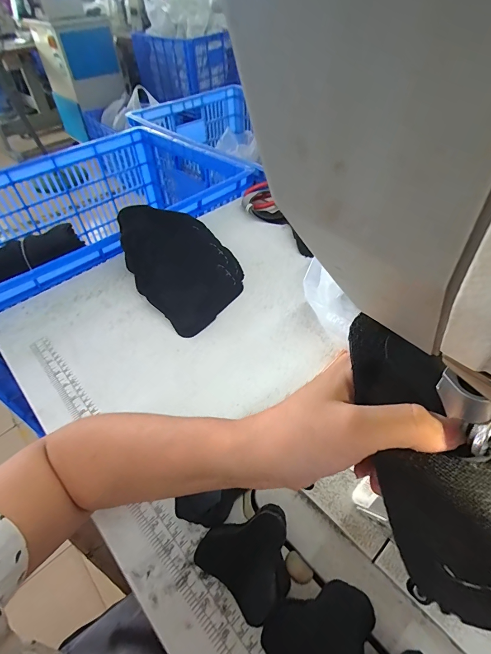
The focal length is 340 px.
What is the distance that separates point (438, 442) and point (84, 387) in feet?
1.326

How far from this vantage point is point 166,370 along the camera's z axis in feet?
1.465

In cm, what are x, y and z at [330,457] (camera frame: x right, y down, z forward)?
(3.8, 5.9, 15.6)

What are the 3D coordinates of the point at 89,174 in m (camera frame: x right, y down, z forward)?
(-0.506, -0.496, 1.116)

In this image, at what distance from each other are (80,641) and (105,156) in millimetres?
1140

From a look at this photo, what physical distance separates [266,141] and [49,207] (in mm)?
1243

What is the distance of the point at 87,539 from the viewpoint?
2.762ft

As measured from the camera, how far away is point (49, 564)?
1.005 meters

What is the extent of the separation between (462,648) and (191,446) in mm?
248

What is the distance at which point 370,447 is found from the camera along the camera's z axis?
15.4 cm

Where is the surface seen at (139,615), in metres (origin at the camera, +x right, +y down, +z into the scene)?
(-0.128, 0.350, 0.416)

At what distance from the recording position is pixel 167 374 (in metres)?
0.442

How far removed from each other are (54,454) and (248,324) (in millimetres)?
293

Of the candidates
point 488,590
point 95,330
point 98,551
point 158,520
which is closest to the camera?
point 488,590

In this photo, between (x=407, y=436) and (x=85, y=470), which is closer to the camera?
(x=407, y=436)

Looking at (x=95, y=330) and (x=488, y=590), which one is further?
(x=95, y=330)

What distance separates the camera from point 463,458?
159 mm

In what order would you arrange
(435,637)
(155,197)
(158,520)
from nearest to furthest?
(435,637), (158,520), (155,197)

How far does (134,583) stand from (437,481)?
0.893 feet

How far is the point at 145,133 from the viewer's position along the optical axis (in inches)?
41.43

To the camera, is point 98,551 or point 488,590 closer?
point 488,590

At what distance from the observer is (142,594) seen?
28.7 centimetres

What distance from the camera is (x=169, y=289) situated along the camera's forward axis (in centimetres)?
52.7
